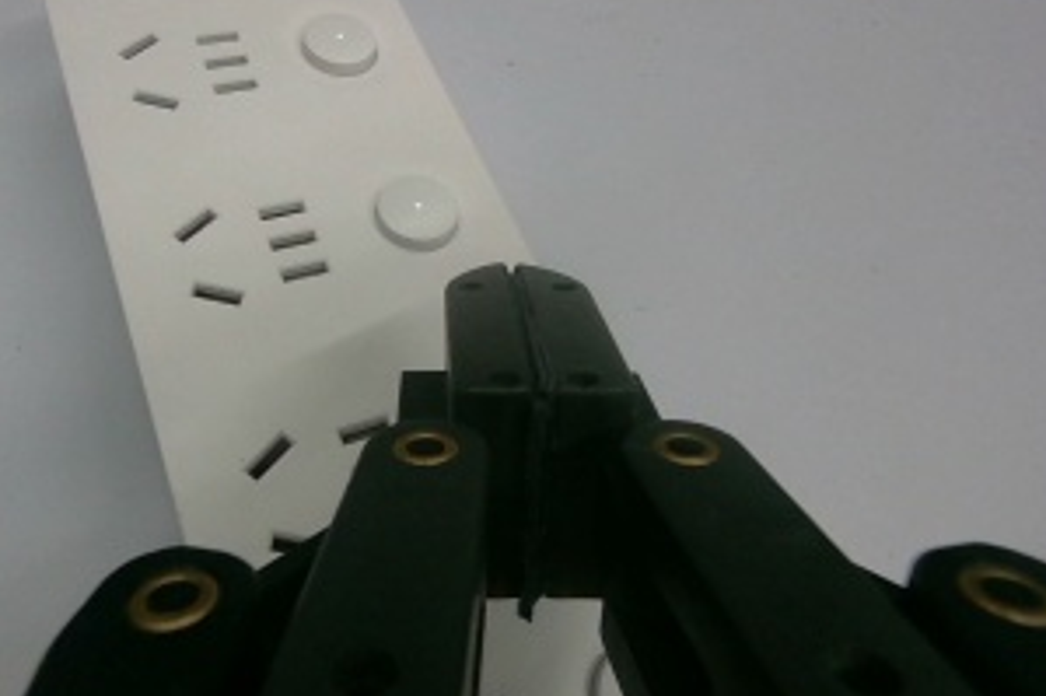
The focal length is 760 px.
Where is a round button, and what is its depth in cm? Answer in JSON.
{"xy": [337, 43], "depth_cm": 14.5}
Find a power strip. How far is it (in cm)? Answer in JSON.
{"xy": [299, 197], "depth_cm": 12.9}
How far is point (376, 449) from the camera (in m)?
0.075
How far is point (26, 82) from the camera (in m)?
0.170
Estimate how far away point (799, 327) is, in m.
0.177
